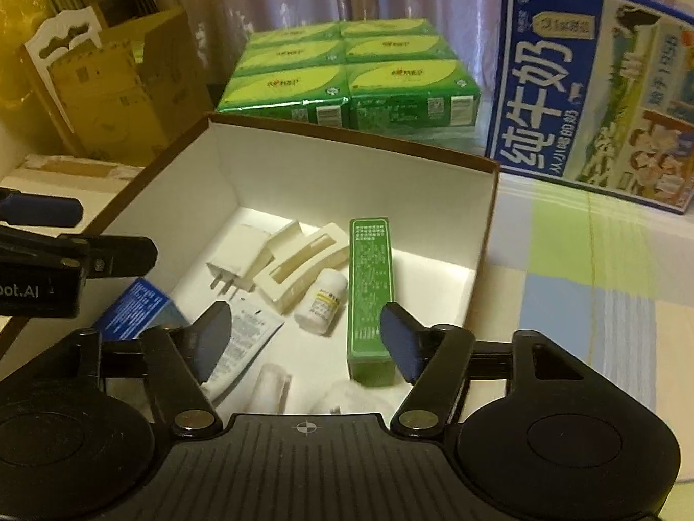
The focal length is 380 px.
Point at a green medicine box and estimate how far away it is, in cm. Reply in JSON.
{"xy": [371, 365], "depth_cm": 21.7}
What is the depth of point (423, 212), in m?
0.282
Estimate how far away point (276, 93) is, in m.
0.367
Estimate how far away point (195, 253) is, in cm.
33.2
